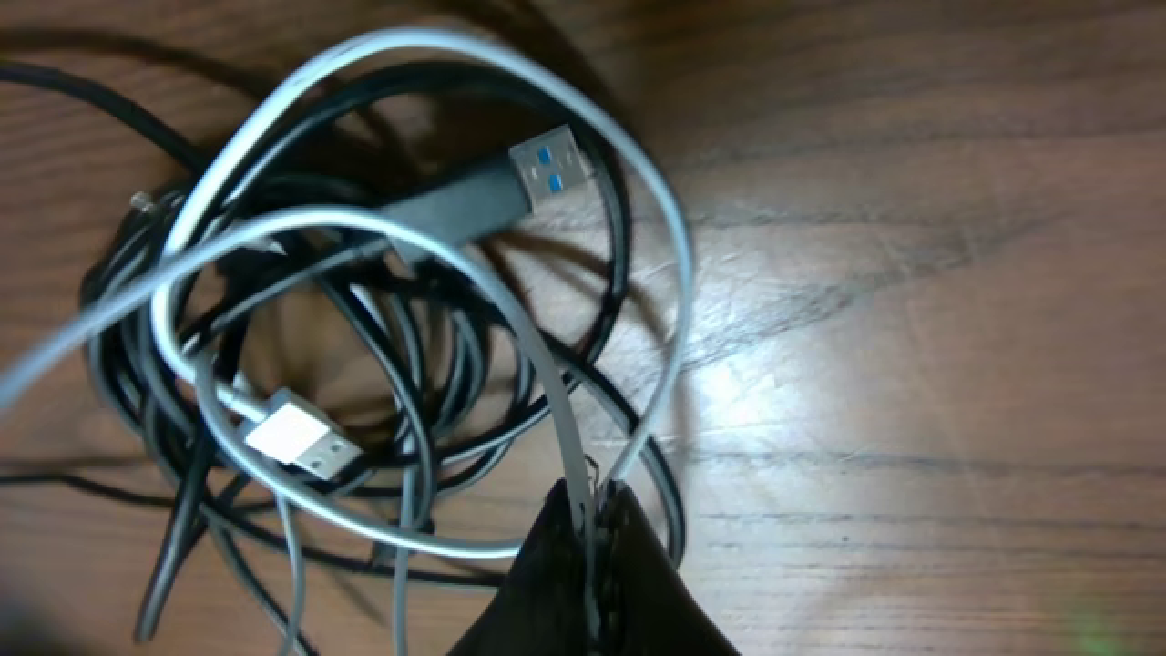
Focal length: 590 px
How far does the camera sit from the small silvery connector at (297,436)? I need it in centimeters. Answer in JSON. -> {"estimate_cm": 14.8}
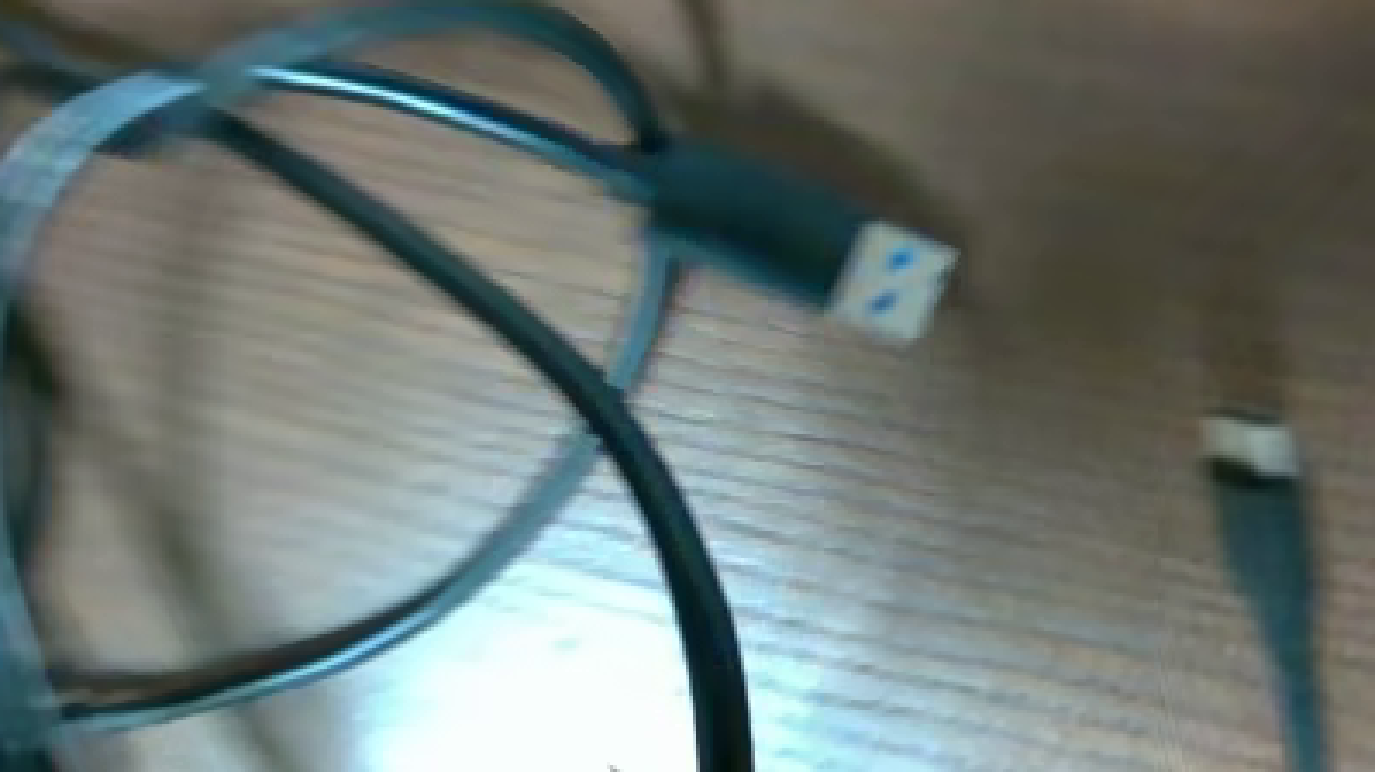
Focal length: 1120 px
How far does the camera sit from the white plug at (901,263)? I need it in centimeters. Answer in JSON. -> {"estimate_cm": 15.6}
